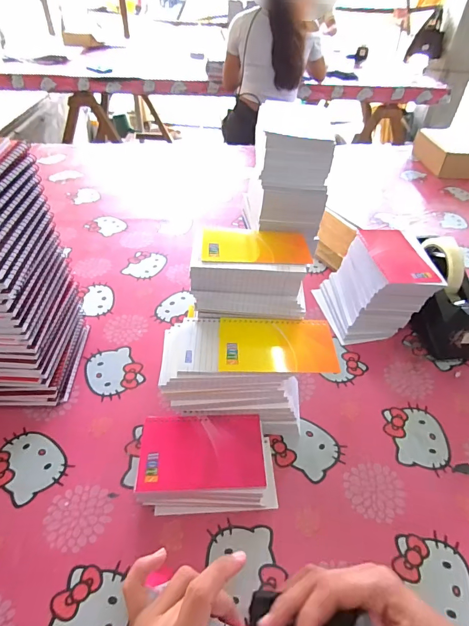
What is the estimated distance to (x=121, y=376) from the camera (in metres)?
0.511

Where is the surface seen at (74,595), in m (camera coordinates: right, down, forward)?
(-0.146, 0.257, 0.341)

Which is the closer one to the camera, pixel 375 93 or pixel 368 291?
pixel 368 291

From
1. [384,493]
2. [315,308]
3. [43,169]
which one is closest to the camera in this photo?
[384,493]

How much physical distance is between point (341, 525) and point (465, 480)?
0.160 metres

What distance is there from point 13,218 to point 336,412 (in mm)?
433

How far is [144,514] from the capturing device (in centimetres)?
39.0

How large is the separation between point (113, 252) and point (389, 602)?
659mm

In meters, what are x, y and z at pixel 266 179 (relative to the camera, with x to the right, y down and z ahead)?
(0.039, -0.161, 0.434)

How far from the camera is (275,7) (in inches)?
53.34

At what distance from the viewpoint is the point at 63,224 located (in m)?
0.771

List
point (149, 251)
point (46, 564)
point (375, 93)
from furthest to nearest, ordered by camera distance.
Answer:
point (375, 93), point (149, 251), point (46, 564)

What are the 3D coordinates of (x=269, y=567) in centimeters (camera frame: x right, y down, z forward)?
(3.4, 24.6, 36.1)

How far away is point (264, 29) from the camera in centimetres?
141.8

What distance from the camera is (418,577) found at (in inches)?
14.03

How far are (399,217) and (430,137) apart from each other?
42.9 centimetres

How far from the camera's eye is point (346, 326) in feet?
1.860

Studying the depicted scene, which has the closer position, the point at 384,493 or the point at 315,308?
the point at 384,493

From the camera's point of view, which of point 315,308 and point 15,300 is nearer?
point 15,300

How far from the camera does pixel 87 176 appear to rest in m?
0.983

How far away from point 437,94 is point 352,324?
2.009m

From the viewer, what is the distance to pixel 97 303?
612 millimetres

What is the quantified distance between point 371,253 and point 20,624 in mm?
574
